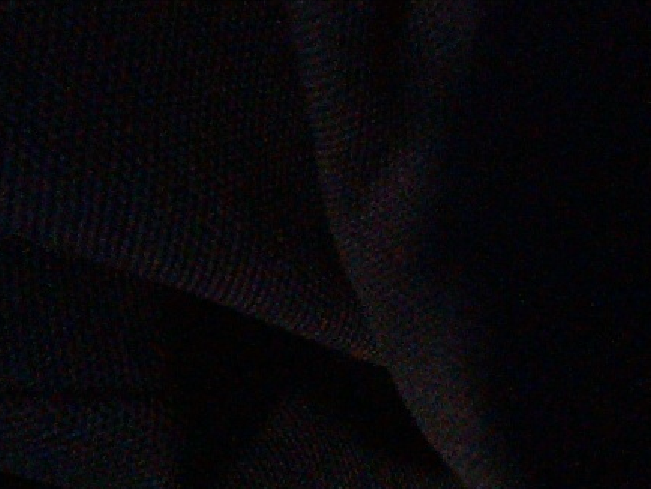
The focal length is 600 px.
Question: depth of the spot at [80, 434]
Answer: 5.9 cm

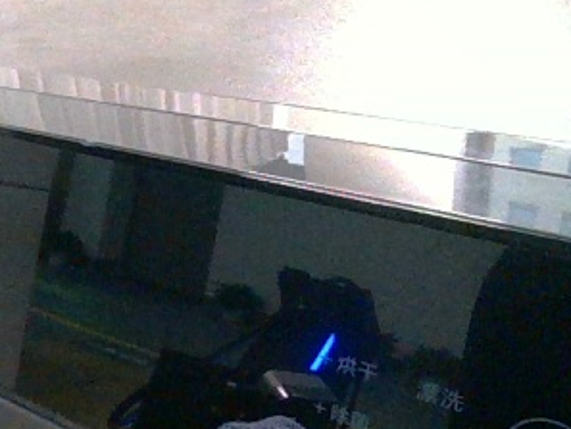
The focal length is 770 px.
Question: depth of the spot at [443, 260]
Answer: 16.3 cm

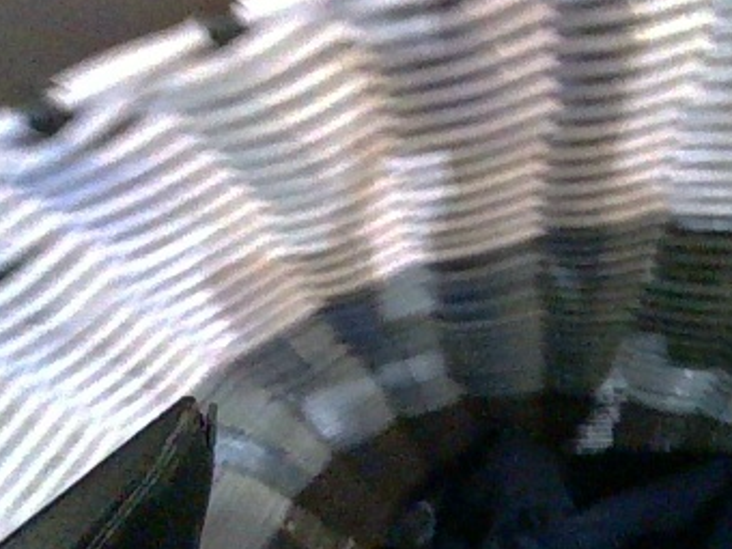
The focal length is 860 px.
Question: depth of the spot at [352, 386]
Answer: 31.4 cm

